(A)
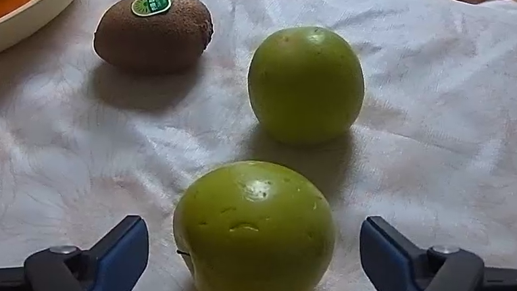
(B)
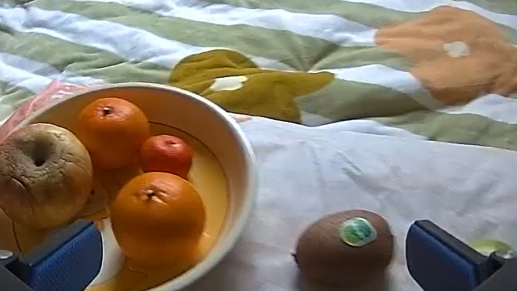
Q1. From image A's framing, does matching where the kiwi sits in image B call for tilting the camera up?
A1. yes

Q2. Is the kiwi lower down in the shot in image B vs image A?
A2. yes

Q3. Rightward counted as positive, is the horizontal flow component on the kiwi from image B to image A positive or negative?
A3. negative

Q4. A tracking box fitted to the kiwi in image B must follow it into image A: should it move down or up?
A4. up

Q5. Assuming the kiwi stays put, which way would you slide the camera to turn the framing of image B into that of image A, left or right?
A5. right

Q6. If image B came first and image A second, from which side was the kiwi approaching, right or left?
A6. right

